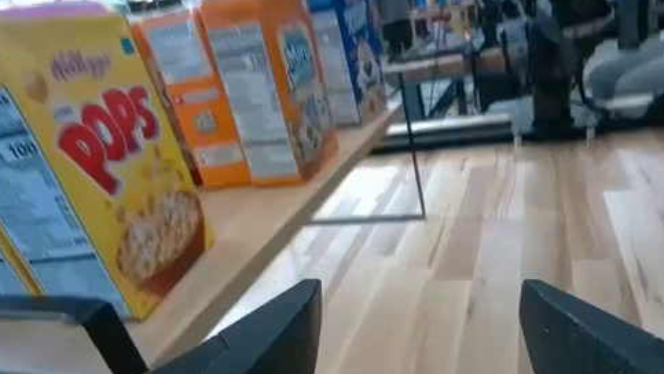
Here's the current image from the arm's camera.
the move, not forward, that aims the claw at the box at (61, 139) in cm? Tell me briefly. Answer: The move is 13.0 centimeters left and 2.9 centimeters up.
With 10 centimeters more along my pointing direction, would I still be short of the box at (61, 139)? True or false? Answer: False
